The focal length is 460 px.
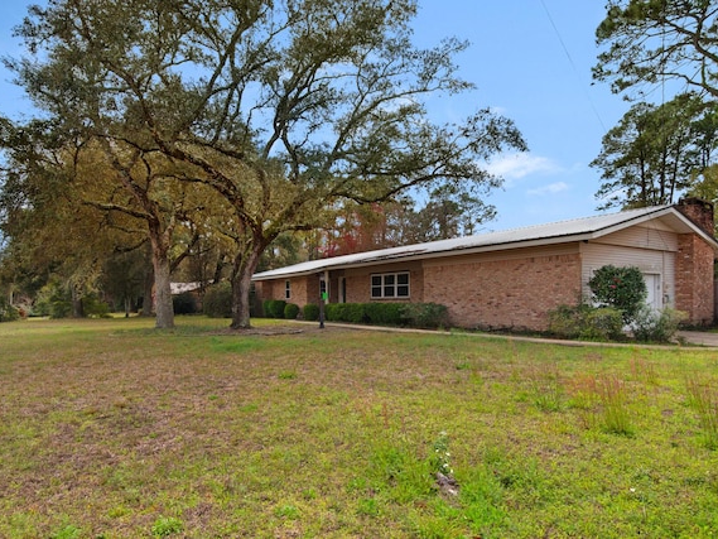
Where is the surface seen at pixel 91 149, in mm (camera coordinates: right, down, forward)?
(-8917, -3995, 15395)

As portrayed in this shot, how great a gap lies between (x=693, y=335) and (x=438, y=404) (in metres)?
11.5

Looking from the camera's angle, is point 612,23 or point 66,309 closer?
point 612,23

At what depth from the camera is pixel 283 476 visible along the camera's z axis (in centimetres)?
348

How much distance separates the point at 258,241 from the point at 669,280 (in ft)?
45.2

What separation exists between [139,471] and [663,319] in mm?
11629

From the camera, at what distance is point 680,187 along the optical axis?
28.4m

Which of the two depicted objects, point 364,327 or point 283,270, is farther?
point 283,270

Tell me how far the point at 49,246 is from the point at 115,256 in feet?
44.8

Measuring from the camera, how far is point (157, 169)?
1631cm

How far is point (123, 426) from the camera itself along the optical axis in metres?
4.91

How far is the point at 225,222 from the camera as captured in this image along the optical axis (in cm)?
2144

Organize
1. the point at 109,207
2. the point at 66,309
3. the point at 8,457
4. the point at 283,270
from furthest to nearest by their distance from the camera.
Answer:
the point at 66,309, the point at 283,270, the point at 109,207, the point at 8,457

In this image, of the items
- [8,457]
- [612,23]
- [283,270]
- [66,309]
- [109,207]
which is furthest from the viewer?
[66,309]

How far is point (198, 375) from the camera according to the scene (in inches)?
296

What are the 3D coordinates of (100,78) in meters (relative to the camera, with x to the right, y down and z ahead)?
(-6.22, -4.58, 11.10)

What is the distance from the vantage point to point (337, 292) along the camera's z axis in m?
23.3

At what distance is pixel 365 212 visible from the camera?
55.4 ft

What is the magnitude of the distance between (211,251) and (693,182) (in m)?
33.5

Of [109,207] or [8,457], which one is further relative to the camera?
[109,207]

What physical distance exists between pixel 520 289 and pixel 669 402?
8.91m

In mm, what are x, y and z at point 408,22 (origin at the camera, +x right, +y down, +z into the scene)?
(1384, -6956, 12856)

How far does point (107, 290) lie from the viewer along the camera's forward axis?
117ft
